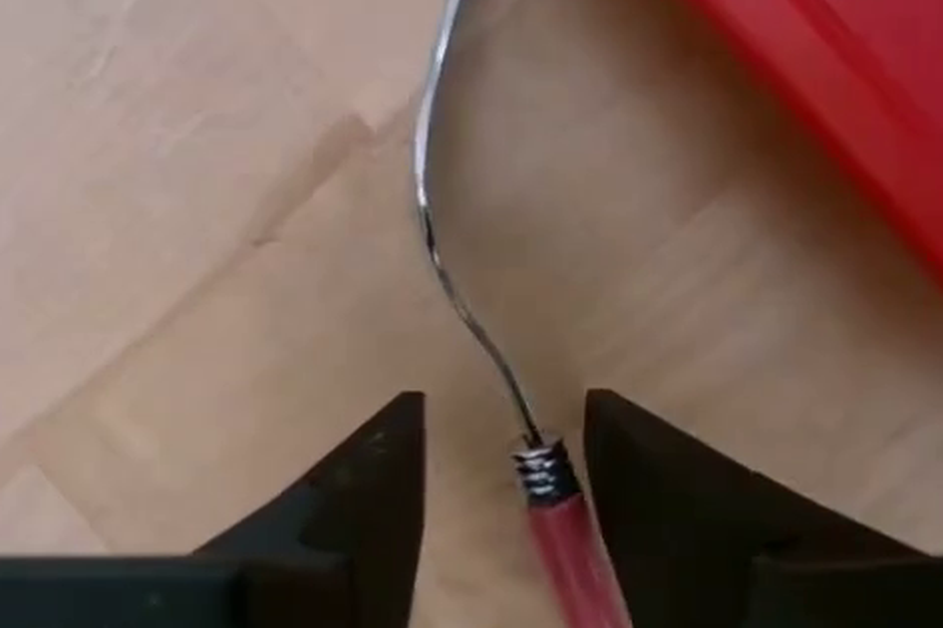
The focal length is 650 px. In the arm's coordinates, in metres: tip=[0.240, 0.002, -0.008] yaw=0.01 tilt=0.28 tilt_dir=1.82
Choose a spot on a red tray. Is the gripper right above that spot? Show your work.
Red tray: at (912, 42)
Going straight down, the gripper lands at: (505, 424)
Error right in the image ~ 0.063 m
Error up in the image ~ 0.061 m
Image right, in the arm's axes = (cos(yaw), sin(yaw)) = (cos(0.01), sin(0.01)) = (1.000, 0.010)
Image up, in the arm's axes = (-sin(yaw), cos(yaw)) = (-0.010, 1.000)
Move = error right * image right + error up * image up = 0.063 * (1.000, 0.010) + 0.061 * (-0.010, 1.000) = (0.062, 0.062) m
Target = tip + move = (0.240, 0.002) + (0.062, 0.062) = (0.302, 0.064) m
Distance to move = sqrt(0.062**2 + 0.062**2) = 0.088 m
Lined up (within 0.02 m)? 0.088 >= 0.02, so no
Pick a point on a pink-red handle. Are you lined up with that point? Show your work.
Pink-red handle: at (571, 551)
Going straight down, the gripper lands at: (505, 424)
Error right in the image ~ 0.011 m
Error up in the image ~ -0.020 m
Image right, in the arm's axes = (cos(yaw), sin(yaw)) = (cos(0.01), sin(0.01)) = (1.000, 0.010)
Image up, in the arm's axes = (-sin(yaw), cos(yaw)) = (-0.010, 1.000)
Move = error right * image right + error up * image up = 0.011 * (1.000, 0.010) + (-0.020) * (-0.010, 1.000) = (0.011, -0.020) m
Target = tip + move = (0.240, 0.002) + (0.011, -0.020) = (0.251, -0.018) m
Distance to move = sqrt(0.011**2 + (-0.020)**2) = 0.023 m
Lined up (within 0.02 m)? 0.023 >= 0.02, so no
